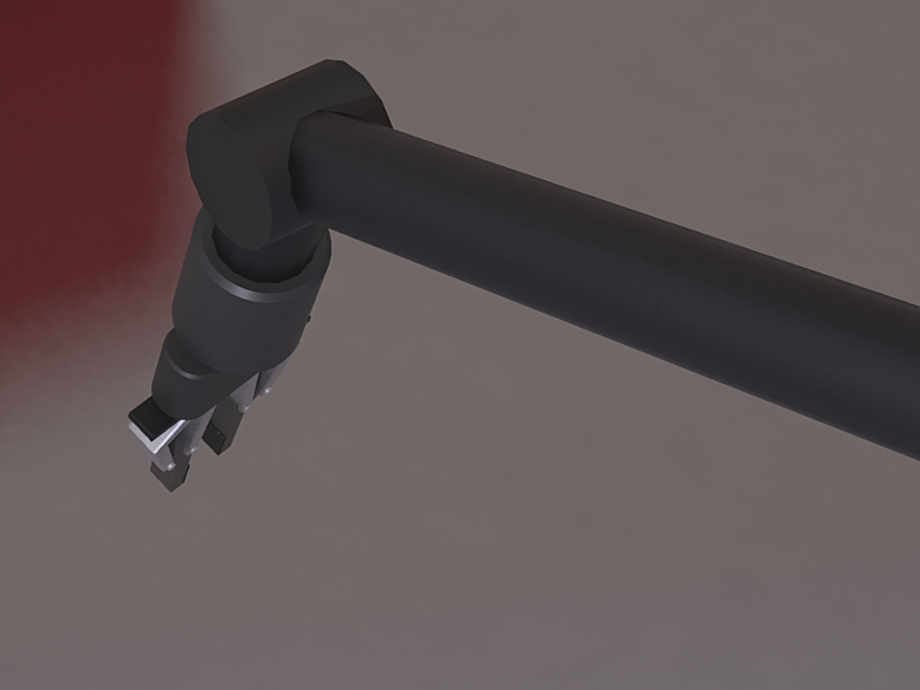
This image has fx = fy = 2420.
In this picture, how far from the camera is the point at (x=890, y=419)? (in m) approx. 0.76m
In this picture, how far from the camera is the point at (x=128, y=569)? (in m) approx. 2.30m
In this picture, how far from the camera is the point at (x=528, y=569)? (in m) approx. 2.32m
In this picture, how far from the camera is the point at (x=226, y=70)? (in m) approx. 2.93m
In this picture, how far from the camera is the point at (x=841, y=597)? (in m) approx. 2.30m
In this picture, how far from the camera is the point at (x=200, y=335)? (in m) approx. 1.10m
